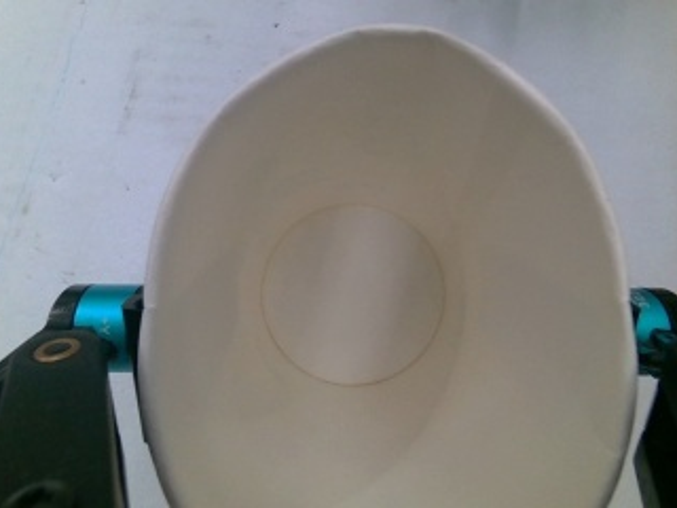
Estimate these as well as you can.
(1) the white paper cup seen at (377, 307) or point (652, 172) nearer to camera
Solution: the white paper cup seen at (377, 307)
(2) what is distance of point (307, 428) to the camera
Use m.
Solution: ~0.10m
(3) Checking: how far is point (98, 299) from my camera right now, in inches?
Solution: ~3in
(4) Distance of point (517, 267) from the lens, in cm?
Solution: ~9cm
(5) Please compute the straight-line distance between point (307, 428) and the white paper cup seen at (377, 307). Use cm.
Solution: ~4cm
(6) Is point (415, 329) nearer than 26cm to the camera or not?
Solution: yes
